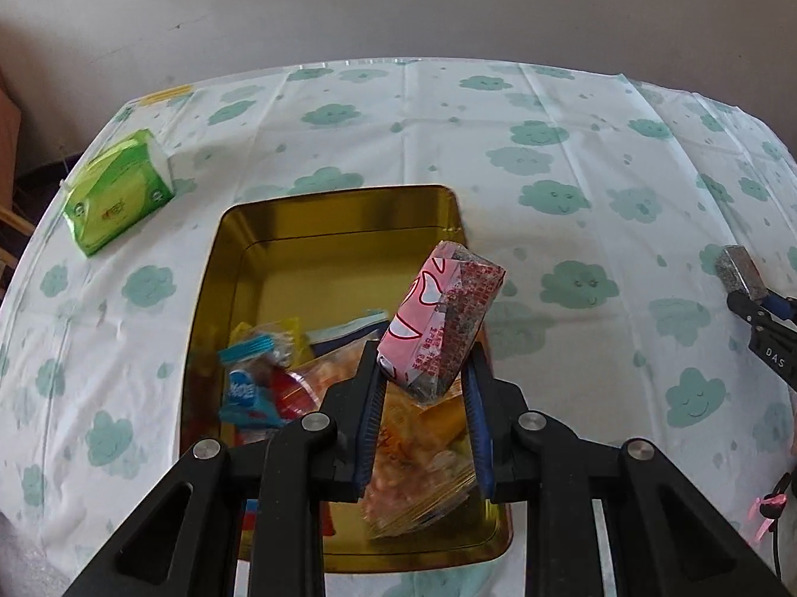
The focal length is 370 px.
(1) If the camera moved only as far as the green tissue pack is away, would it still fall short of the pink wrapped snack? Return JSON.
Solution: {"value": "no"}
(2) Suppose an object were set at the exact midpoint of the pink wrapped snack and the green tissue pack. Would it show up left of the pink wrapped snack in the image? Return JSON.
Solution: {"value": "yes"}
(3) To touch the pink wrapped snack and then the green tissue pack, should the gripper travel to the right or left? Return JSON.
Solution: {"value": "left"}
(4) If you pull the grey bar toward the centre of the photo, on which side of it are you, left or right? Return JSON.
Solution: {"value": "left"}
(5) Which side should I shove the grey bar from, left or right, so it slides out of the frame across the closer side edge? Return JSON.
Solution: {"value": "left"}
